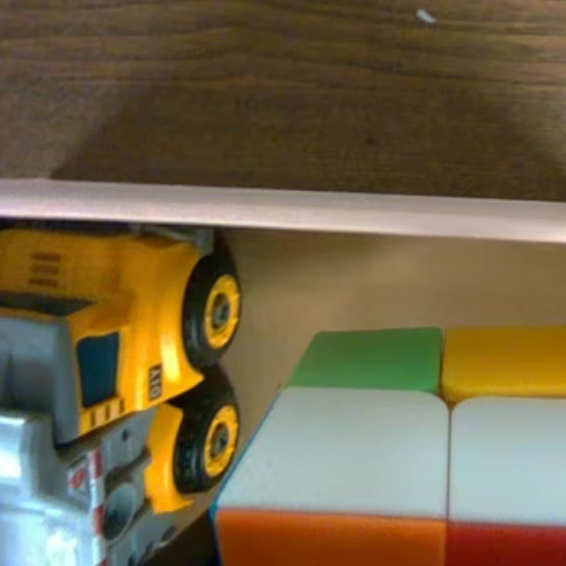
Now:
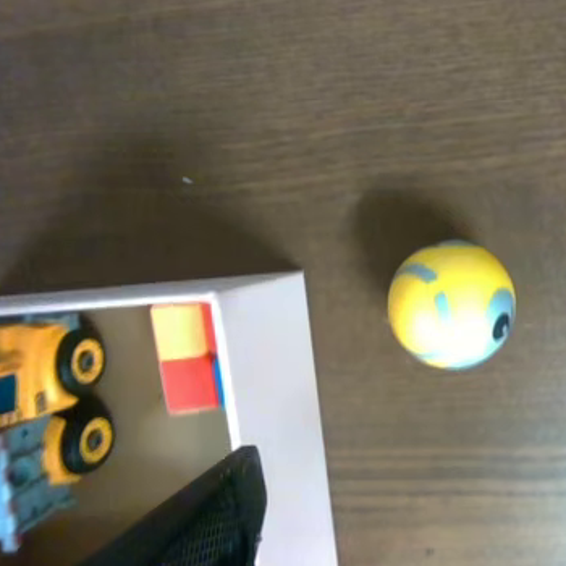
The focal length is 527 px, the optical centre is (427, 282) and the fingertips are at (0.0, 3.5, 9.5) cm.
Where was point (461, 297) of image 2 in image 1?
out of view
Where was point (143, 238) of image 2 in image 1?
[329, 110]
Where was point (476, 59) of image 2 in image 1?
out of view
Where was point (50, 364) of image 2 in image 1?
[174, 317]
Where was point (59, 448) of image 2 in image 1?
[172, 458]
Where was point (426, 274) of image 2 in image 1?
out of view
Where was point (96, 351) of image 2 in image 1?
[232, 295]
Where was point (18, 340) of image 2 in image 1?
[124, 267]
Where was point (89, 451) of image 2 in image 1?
[212, 459]
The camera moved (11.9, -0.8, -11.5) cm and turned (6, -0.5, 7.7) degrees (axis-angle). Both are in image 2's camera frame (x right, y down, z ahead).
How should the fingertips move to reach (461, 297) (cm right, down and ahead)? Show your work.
Match in image 1: out of view, so can't triangulate
Depth ≈ 21.8 cm
Right of the camera = (x - centre x) · depth / focal length = (461 - 427) · 21.8 / 527 = 1.4 cm
Down from the camera = (y - centre y) · depth / focal length = (297 - 282) · 21.8 / 527 = 0.6 cm
Offset = (right, down, depth) - fingertips = (1.4, 0.6, 21.8) - (0.0, 3.5, 9.5) = (1.4, -2.9, 12.3) cm
Between the fingers? no
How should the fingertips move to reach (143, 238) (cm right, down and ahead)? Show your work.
Match in image 1: (329, 110)
Lens distortion: small
Corrected for the turn = (329, 110) rotated by (-6, 0.5, -7.7) degrees = (318, 183)
Disparity in x = 318 - 143 = 175 px
Pixels from centre = 318 - 427 = -109 px
Depth = (focal length · move right - pixels from centre · move ahead) / disparity = (527 · 11.9 - (-109) · (-11.5)) / 175 = (6271.3 - 1253.5) / 175 = 5017.8 / 175 = 28.7 cm
Right of the camera = (x - centre x) · depth / focal length = (143 - 427) · 28.7 / 527 = -15.5 cm
Down from the camera = (y - centre y) · depth / focal length = (238 - 282) · 28.7 / 527 = -2.4 cm
Offset = (right, down, depth) - fingertips = (-15.5, -2.4, 28.7) - (0.0, 3.5, 9.5) = (-15.5, -5.9, 19.2) cm
Between the fingers? no
